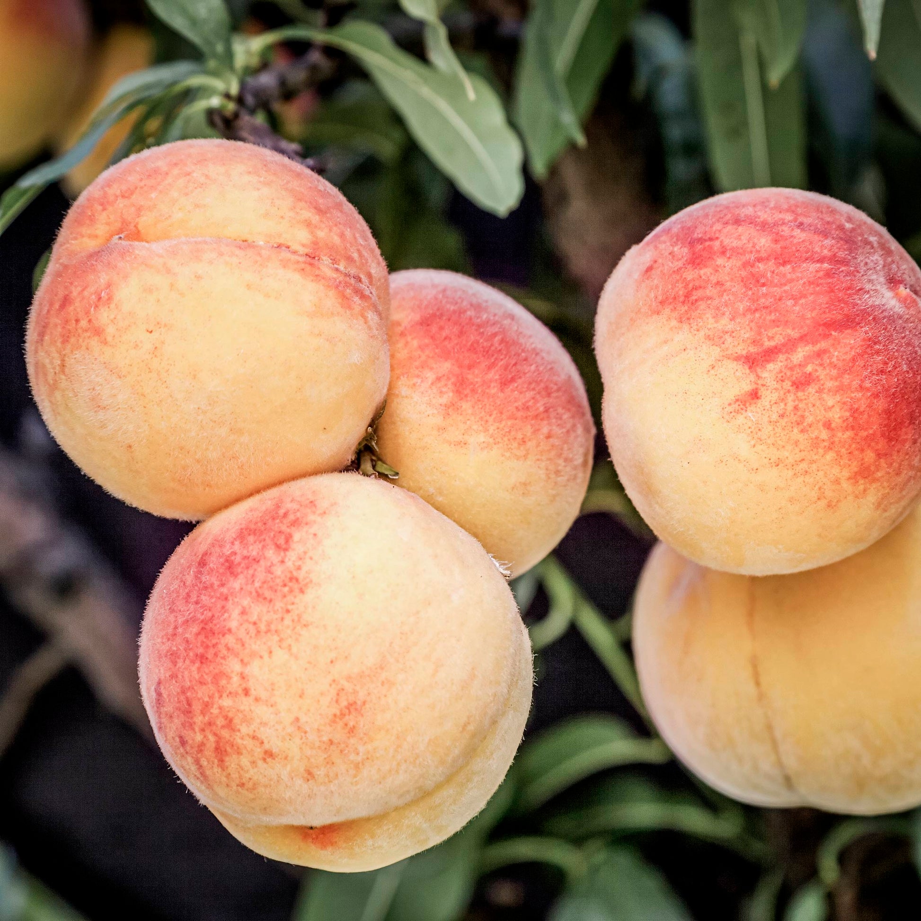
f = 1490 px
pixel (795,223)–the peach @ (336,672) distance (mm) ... 118
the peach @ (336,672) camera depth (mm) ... 251
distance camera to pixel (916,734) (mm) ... 311
